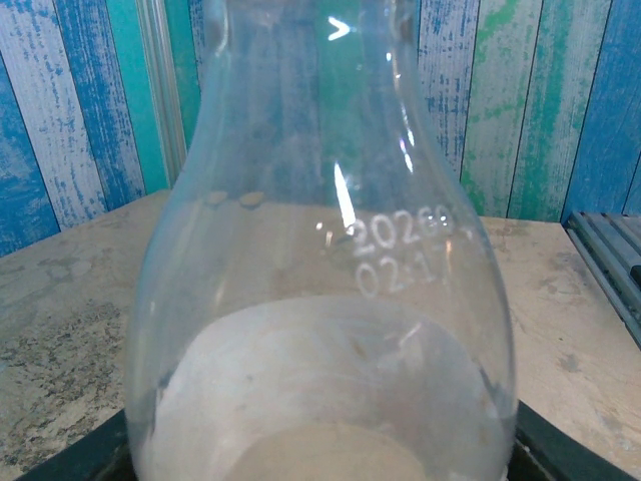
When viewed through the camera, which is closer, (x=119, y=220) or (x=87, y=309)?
(x=87, y=309)

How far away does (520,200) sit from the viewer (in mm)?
637

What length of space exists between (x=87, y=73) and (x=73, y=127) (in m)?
0.093

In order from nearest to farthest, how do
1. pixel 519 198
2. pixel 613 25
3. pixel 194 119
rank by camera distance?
pixel 613 25 < pixel 519 198 < pixel 194 119

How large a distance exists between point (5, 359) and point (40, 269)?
0.179 m

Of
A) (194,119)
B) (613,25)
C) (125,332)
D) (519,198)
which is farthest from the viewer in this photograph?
(194,119)

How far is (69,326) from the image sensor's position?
36.2 centimetres

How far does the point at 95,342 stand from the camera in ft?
1.114

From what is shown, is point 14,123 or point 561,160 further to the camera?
point 561,160

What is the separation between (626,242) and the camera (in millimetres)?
511

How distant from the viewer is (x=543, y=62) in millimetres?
553

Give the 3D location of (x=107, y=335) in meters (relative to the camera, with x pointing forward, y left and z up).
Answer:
(0.348, 0.193, -0.084)

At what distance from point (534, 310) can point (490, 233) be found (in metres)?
0.190

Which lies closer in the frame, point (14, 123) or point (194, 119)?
point (14, 123)

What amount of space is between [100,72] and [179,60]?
0.496 ft

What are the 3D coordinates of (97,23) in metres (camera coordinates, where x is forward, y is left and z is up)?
(0.623, 0.362, 0.350)

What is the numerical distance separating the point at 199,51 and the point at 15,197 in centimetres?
39.6

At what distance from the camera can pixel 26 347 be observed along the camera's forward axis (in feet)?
1.096

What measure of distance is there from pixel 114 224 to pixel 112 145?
16.4 cm

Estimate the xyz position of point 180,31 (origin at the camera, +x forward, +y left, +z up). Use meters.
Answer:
(0.714, 0.261, 0.386)

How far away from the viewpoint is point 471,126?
0.614 meters

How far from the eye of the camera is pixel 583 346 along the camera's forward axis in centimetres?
32.2

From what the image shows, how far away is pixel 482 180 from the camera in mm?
643
